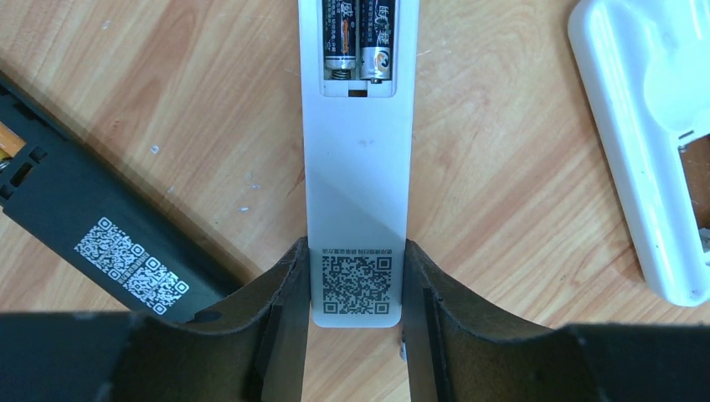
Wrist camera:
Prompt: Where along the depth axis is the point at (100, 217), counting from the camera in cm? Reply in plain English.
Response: The image puts the point at (100, 217) at a depth of 13.0 cm.

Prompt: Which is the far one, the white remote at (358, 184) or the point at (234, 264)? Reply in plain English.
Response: Of the white remote at (358, 184) and the point at (234, 264), the one with the larger depth is the point at (234, 264).

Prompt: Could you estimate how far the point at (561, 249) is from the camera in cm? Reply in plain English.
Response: The estimated depth of the point at (561, 249) from the camera is 15.8 cm.

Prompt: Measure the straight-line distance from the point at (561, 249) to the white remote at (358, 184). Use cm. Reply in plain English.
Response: The 3D distance between the point at (561, 249) and the white remote at (358, 184) comes to 9.9 cm.

